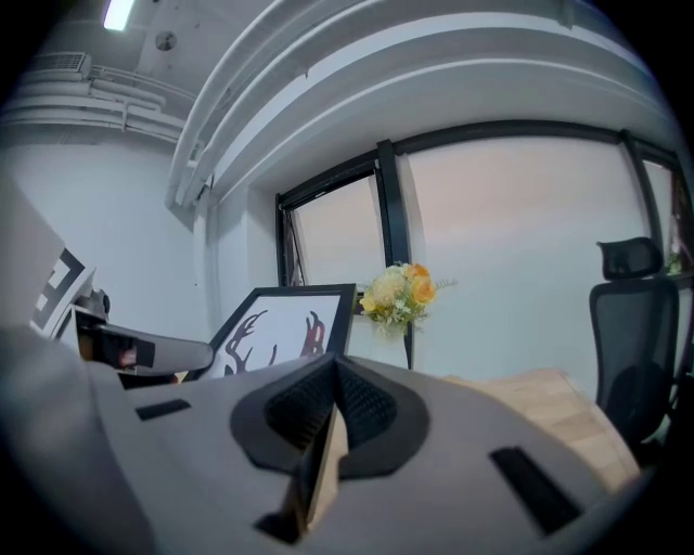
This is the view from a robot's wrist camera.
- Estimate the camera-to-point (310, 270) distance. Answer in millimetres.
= 1305
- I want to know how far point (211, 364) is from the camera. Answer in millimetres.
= 123
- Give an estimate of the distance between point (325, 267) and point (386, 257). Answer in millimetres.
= 536
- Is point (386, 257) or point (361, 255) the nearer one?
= point (386, 257)
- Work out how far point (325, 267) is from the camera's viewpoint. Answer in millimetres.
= 1217
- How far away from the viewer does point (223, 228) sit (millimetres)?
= 1318
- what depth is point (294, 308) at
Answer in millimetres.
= 173
